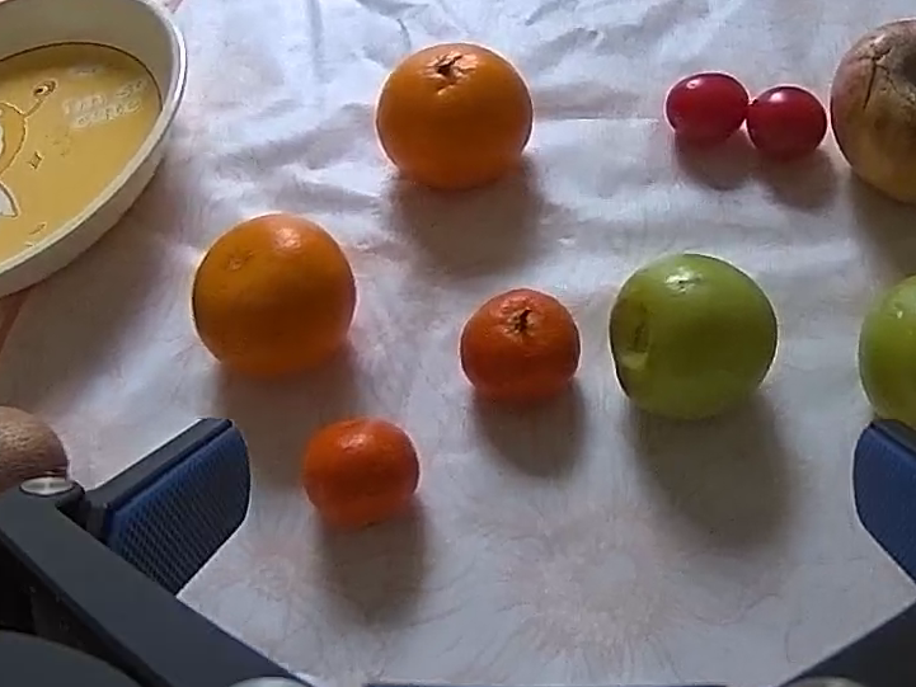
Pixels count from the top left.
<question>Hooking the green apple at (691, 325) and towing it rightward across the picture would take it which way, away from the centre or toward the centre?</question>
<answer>away from the centre</answer>
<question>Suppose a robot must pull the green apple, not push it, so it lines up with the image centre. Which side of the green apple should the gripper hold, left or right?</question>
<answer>left</answer>
